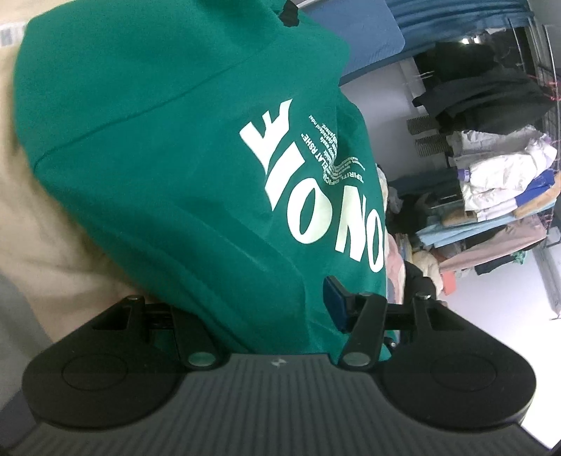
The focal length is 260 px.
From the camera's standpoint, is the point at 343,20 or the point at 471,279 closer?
the point at 343,20

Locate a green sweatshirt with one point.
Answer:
(168, 168)

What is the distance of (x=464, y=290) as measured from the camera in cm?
206.8

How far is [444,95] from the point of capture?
101.9cm

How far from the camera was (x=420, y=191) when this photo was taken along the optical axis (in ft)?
7.221

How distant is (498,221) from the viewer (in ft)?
4.465

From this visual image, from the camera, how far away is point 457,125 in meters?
1.085

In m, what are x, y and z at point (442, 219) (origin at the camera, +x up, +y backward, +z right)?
(0.020, -1.595, 1.131)

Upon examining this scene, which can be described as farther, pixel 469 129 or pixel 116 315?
pixel 469 129

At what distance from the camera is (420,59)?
1.520m

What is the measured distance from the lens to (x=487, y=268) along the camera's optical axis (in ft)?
5.414

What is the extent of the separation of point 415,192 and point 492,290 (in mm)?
1278

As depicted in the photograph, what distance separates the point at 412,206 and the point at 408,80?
1111 millimetres

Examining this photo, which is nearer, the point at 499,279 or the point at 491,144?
the point at 491,144

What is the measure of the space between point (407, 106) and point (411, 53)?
20.41 inches

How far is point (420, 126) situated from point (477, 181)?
0.868 metres

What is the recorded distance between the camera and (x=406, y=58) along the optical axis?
1654 mm

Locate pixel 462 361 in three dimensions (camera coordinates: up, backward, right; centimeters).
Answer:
(-3.7, -4.9, 4.7)
